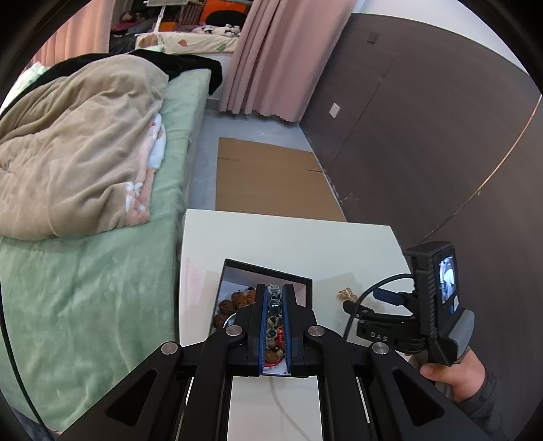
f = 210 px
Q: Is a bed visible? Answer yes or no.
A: Yes
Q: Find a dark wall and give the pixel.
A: [424, 136]
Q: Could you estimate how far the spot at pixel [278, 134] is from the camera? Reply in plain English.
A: It's 145.5 cm away.
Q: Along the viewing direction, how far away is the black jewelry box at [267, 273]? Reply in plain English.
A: That's 23.5 cm.
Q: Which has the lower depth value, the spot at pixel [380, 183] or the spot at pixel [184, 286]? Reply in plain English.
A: The spot at pixel [184, 286] is closer to the camera.
